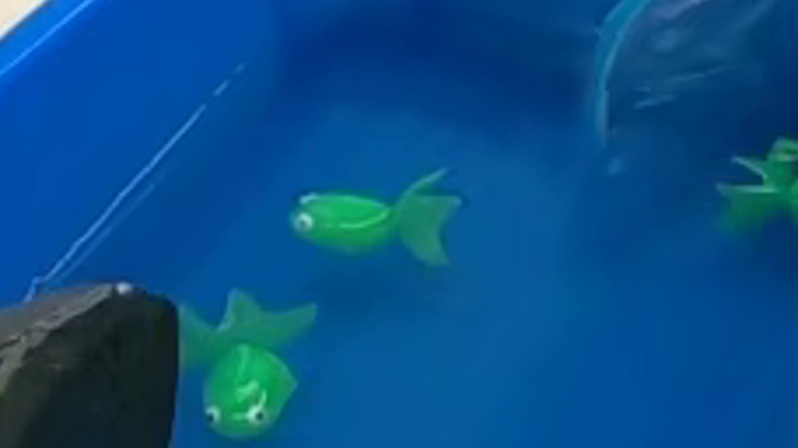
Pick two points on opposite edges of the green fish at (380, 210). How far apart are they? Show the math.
Physical size ≈ 3.4 cm
Edges: (301, 199), (447, 220)
Size in the image = √((447 − 301)² + (220 − 199)²) = 148 px
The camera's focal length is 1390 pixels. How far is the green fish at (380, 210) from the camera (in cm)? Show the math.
Depth = focal length × physical size / size in the image = 1390 × 3.4 / 148 = 31.9 cm
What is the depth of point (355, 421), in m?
0.275
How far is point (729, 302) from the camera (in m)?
0.306
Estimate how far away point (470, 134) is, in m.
0.353
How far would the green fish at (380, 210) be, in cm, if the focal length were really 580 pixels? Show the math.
Depth = focal length × physical size / size in the image = 580 × 3.4 / 148 = 13.3 cm
